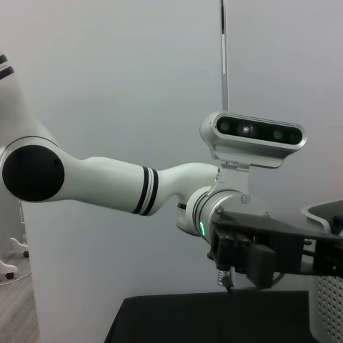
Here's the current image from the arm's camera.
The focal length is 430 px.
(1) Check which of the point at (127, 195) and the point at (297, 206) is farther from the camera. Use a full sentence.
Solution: Of the point at (127, 195) and the point at (297, 206), the one sitting further away is the point at (297, 206).
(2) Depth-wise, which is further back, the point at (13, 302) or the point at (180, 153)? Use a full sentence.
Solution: Comparing the point at (180, 153) and the point at (13, 302), the more distant object is the point at (13, 302).
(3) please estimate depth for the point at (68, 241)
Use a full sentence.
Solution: The camera sees the point at (68, 241) at a depth of 78.7 cm.
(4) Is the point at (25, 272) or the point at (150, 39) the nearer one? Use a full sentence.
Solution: Depth-wise, of the point at (25, 272) and the point at (150, 39), the nearer is the point at (150, 39).
